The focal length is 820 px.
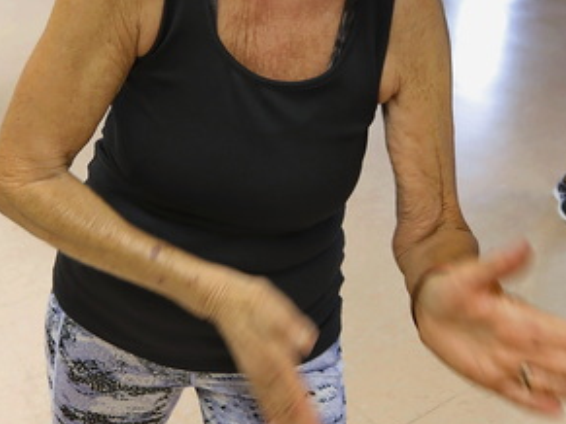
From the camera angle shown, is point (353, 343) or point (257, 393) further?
point (353, 343)

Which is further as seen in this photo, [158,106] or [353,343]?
[353,343]

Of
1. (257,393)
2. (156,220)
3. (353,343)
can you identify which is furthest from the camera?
(353,343)

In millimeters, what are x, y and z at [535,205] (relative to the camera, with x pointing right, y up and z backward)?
(969, 31, -3114)

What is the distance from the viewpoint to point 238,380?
1109 millimetres

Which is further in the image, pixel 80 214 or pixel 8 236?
pixel 8 236

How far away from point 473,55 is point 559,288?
2235mm

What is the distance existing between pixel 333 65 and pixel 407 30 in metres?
0.13

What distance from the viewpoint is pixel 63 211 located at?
967mm

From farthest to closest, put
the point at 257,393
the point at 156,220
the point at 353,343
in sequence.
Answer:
the point at 353,343
the point at 156,220
the point at 257,393

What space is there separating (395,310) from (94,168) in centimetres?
148

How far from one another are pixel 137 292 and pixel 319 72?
0.36m

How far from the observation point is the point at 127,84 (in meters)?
1.01

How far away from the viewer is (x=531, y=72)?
4.39 m

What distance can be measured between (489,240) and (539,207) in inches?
14.3

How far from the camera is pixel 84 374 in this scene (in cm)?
118

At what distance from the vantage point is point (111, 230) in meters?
0.95

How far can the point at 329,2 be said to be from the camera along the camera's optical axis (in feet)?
3.30

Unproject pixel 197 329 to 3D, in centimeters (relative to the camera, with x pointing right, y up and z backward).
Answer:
(-11, -14, -107)

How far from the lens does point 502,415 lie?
2124mm

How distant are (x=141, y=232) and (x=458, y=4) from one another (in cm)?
495

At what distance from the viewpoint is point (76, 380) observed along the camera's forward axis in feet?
3.92

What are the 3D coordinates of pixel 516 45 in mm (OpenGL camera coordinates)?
(1410, 1003, -4792)
